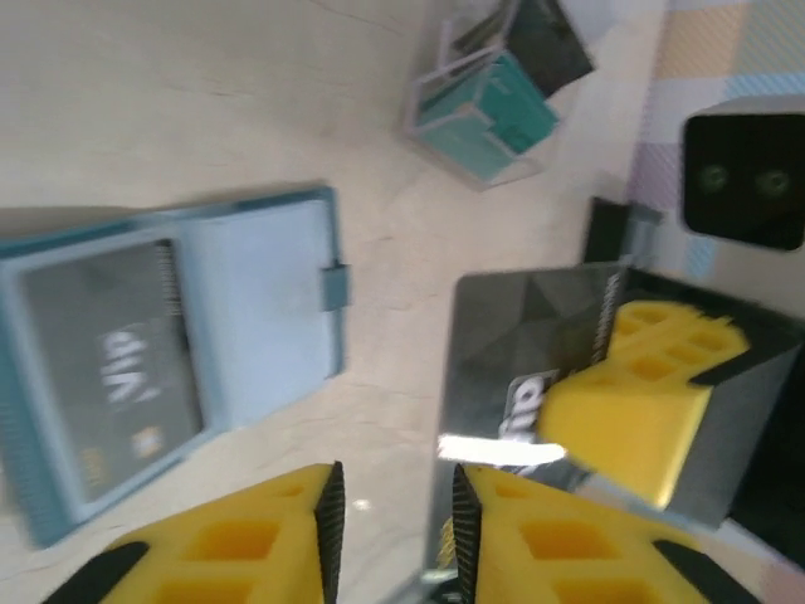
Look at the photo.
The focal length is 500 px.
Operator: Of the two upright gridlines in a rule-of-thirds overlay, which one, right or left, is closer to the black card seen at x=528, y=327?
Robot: right
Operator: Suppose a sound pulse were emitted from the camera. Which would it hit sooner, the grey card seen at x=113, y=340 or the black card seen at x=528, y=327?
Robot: the black card
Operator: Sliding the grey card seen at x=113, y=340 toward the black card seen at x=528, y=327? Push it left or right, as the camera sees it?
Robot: right
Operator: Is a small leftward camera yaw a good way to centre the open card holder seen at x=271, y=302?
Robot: yes
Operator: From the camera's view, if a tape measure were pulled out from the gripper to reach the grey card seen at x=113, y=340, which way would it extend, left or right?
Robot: left
